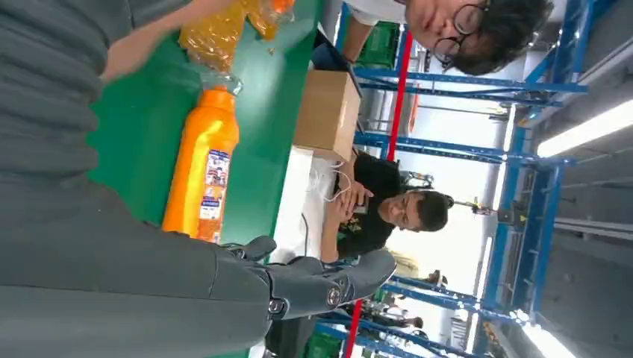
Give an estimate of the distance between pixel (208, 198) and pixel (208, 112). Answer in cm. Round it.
12 cm
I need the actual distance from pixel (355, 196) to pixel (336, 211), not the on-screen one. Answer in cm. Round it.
10 cm
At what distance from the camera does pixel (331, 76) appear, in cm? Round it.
89 cm
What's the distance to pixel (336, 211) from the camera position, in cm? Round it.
132 cm
